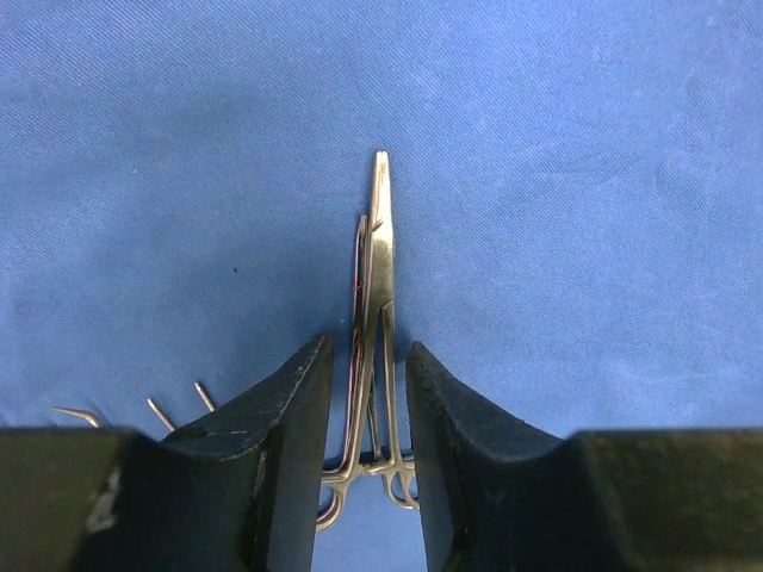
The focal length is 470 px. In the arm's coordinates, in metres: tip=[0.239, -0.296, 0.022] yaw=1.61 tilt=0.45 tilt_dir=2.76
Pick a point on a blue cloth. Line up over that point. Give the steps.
Blue cloth: pixel (188, 143)
Where the gripper would land: (367, 348)
Error right in the image ≈ -0.043 m
Error up in the image ≈ 0.066 m
Image right, in the arm's axes = (cos(yaw), sin(yaw)) = (cos(1.61), sin(1.61)) = (-0.039, 0.999)
Image up, in the arm's axes = (-sin(yaw), cos(yaw)) = (-0.999, -0.039)
Move = error right × image right + error up × image up = -0.043 × (-0.039, 0.999) + 0.066 × (-0.999, -0.039) = (-0.064, -0.046) m
New position = tip + move = (0.239, -0.296) + (-0.064, -0.046) = (0.175, -0.342) m
Length of the move = √((-0.064)² + (-0.046)²) = 0.079 m
Already lined up (within 0.02 m)? 0.079 ≥ 0.02, so no
